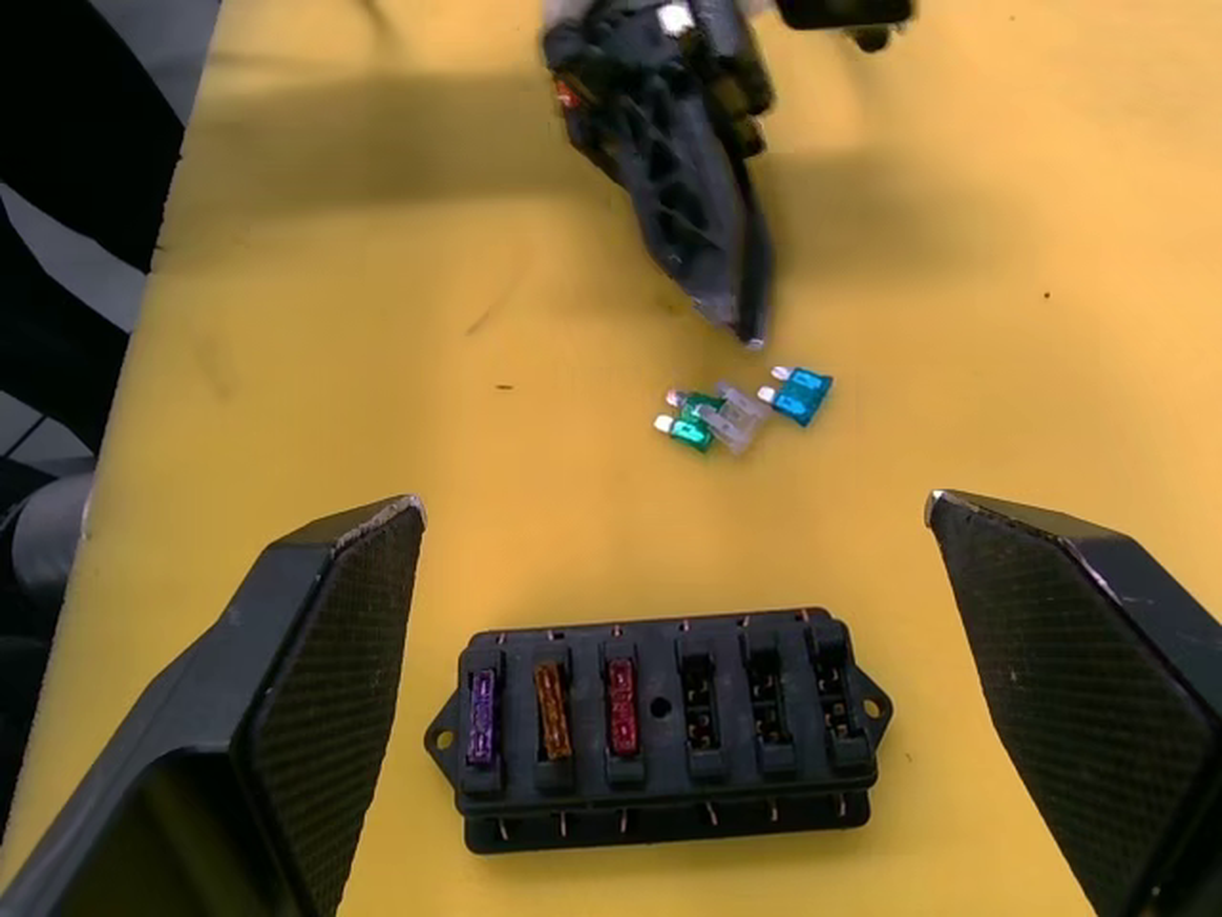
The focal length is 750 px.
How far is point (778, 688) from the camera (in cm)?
16.5
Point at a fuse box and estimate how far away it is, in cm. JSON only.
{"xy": [659, 726], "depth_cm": 16.2}
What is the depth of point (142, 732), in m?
0.056
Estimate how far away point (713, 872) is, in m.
0.170
